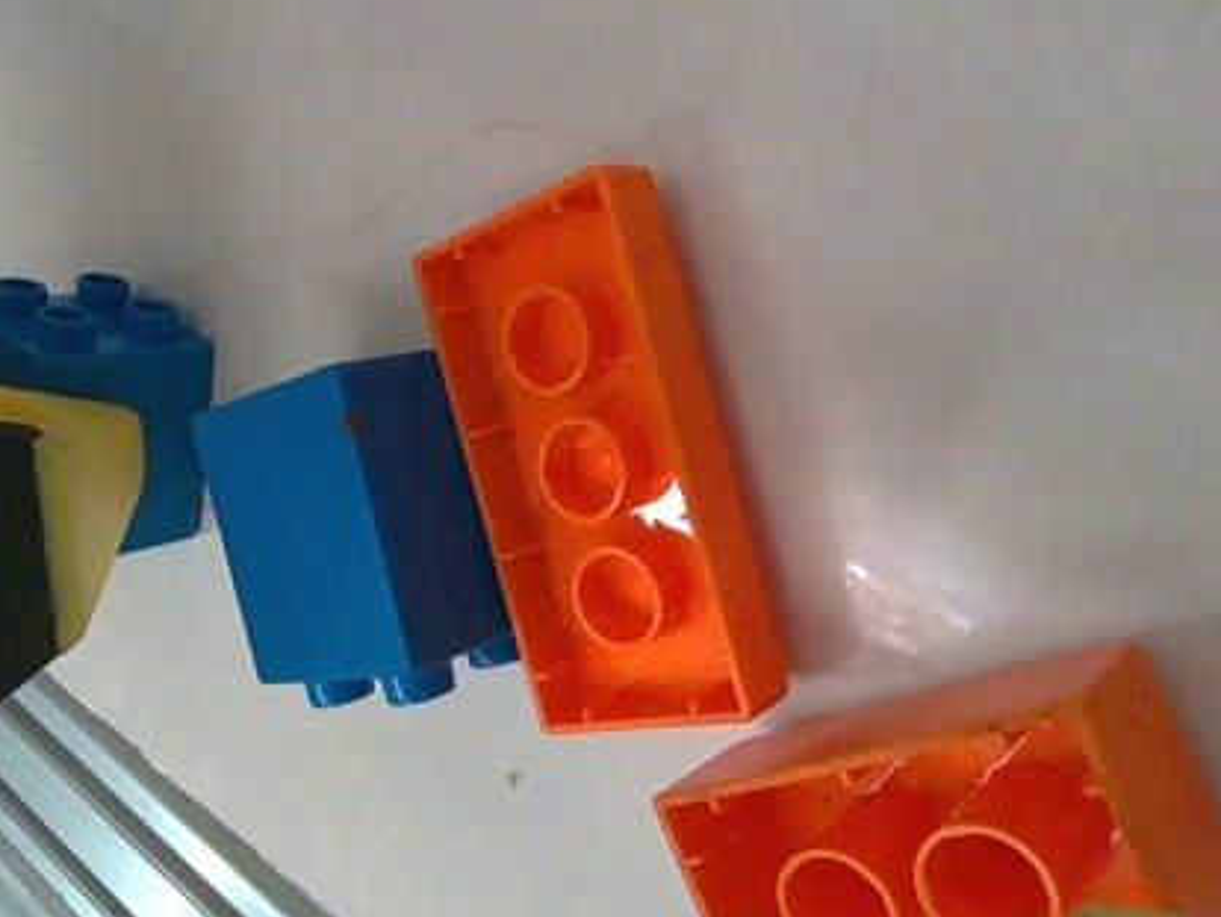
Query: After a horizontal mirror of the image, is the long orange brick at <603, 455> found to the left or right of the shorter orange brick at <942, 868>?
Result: right
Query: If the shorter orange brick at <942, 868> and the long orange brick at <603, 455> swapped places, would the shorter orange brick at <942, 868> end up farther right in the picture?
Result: no
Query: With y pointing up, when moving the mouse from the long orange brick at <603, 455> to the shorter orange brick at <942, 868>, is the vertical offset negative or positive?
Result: negative
